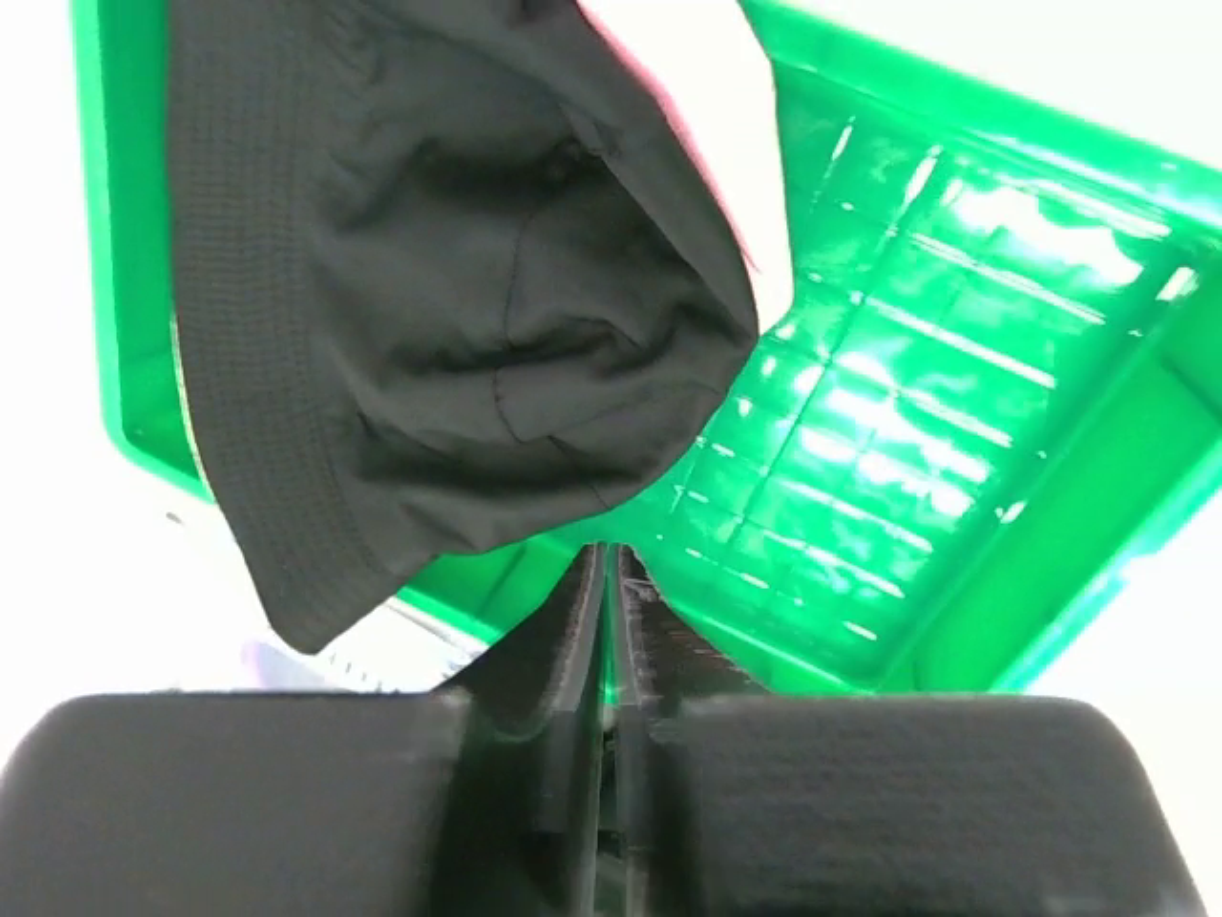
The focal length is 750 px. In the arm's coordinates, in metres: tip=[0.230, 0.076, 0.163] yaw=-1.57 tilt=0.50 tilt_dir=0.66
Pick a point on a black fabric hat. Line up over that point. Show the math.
Black fabric hat: pixel (464, 306)
Where the gripper would land: (719, 367)
Gap right in the picture ≈ -0.080 m
Gap up in the picture ≈ 0.018 m
Picture right, in the arm's axes = (cos(yaw), sin(yaw)) = (cos(-1.57), sin(-1.57)) = (0.001, -1.000)
Picture up, in the arm's axes = (-sin(yaw), cos(yaw)) = (1.000, 0.001)
Move = gap right × picture right + gap up × picture up = -0.080 × (0.001, -1.000) + 0.018 × (1.000, 0.001) = (0.018, 0.080) m
New position = tip + move = (0.230, 0.076) + (0.018, 0.080) = (0.248, 0.156) m
Distance to move = √(0.018² + 0.080²) = 0.082 m
Already lined up (within 0.02 m)? 0.082 ≥ 0.02, so no
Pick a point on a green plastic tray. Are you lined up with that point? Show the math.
Green plastic tray: pixel (974, 421)
Where the gripper would land: (719, 367)
Gap right in the picture ≈ 0.085 m
Gap up in the picture ≈ -0.026 m
Picture right, in the arm's axes = (cos(yaw), sin(yaw)) = (cos(-1.57), sin(-1.57)) = (0.001, -1.000)
Picture up, in the arm's axes = (-sin(yaw), cos(yaw)) = (1.000, 0.001)
Move = gap right × picture right + gap up × picture up = 0.085 × (0.001, -1.000) + (-0.026) × (1.000, 0.001) = (-0.026, -0.085) m
New position = tip + move = (0.230, 0.076) + (-0.026, -0.085) = (0.204, -0.009) m
Distance to move = √((-0.026)² + (-0.085)²) = 0.089 m
Lined up (within 0.02 m)? 0.089 ≥ 0.02, so no
